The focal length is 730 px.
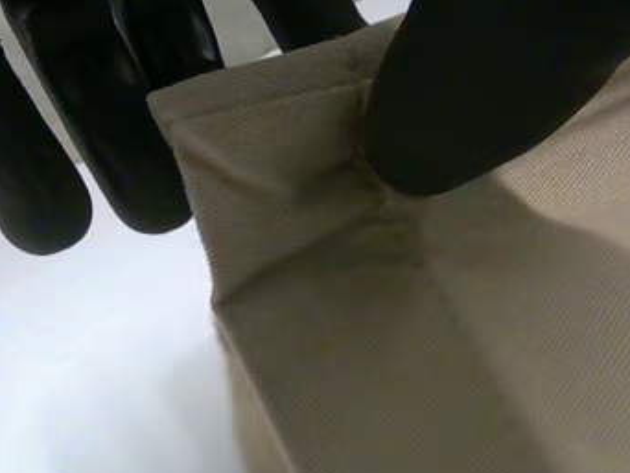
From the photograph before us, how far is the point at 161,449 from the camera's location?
32.5 cm

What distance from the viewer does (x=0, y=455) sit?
0.36 metres

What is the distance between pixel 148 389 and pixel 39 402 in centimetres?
7.1

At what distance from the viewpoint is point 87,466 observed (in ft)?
1.09

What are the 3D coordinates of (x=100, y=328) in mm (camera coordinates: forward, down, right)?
(417, 55, -127)

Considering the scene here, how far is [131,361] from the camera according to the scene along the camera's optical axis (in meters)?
0.38

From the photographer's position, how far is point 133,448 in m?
0.33

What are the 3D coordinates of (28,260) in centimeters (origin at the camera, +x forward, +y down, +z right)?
(52.1, 1.8, -21.4)

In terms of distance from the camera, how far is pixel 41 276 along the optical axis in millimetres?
492

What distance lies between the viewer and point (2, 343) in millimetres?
442

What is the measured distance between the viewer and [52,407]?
0.37m

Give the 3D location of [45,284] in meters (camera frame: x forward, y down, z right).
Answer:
(0.483, 0.033, -0.187)

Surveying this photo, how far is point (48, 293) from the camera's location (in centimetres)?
47.0
